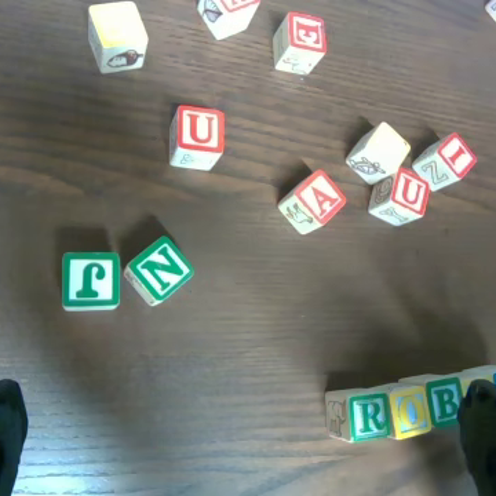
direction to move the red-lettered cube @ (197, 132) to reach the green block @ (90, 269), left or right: left
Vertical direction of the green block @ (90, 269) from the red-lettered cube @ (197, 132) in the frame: down
